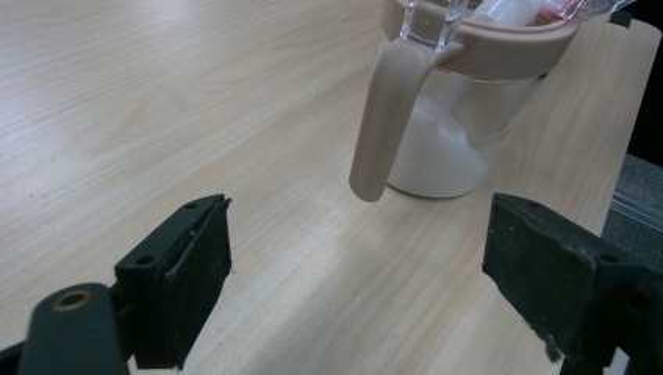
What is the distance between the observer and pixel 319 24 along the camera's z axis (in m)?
0.326

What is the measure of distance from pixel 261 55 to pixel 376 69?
0.599 feet

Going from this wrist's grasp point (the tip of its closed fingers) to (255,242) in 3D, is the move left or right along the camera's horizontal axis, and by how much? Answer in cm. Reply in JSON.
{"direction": "left", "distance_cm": 4.5}

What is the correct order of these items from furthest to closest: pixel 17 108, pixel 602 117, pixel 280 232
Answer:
pixel 602 117 → pixel 17 108 → pixel 280 232

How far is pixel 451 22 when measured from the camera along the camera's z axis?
0.111 meters

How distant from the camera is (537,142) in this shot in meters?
0.230

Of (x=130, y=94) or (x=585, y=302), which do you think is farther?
(x=130, y=94)

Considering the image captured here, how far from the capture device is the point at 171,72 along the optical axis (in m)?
0.245

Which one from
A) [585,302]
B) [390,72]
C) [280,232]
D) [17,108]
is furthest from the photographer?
[17,108]

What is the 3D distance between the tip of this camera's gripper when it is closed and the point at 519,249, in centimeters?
4.8

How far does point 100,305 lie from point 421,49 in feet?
0.365

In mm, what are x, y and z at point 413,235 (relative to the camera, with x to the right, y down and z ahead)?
(42, 24, 170)

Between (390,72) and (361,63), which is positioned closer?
(390,72)

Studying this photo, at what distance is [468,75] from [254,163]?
0.119 meters

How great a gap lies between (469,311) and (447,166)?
0.070 meters

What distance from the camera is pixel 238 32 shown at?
0.298m

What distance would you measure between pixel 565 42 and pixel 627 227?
1124mm

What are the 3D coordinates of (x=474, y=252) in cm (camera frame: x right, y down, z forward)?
(7.1, 3.2, 16.7)

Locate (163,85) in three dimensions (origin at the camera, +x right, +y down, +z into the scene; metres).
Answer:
(-0.115, -0.071, 0.233)

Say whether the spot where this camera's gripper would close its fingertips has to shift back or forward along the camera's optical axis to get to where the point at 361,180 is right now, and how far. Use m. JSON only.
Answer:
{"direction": "forward", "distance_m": 0.035}

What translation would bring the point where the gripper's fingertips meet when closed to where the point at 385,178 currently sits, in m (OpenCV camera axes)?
(0.013, -0.010, 0.033)

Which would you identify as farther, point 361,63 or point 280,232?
point 361,63

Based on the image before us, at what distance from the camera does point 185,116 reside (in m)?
0.213

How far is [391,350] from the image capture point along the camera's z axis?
0.132 meters

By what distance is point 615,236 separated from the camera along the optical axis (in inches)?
36.18

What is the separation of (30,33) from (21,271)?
8.86 inches

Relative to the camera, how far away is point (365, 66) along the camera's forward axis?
27.9cm
